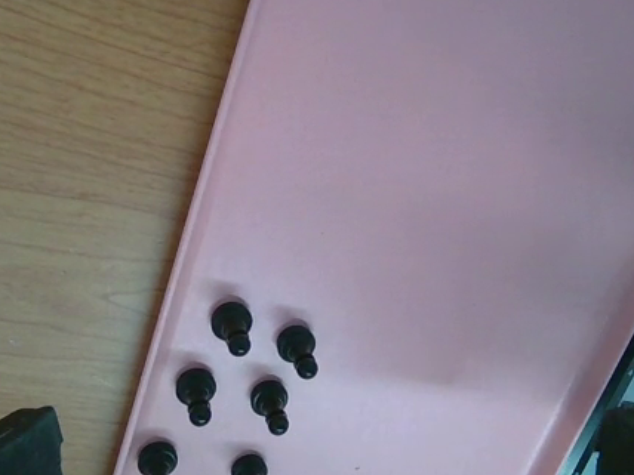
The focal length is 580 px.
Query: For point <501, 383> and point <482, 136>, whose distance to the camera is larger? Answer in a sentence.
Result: Point <501, 383> is the more distant one.
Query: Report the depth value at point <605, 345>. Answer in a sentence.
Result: That's 28.5 centimetres.
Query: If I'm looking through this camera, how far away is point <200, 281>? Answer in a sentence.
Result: The camera is 21.8 centimetres from point <200, 281>.
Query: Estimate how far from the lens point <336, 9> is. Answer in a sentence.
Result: That's 19.9 centimetres.
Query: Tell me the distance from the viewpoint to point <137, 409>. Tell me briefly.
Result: Estimated at 22.1 centimetres.
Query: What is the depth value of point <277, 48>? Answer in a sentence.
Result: I'd estimate 19.8 centimetres.
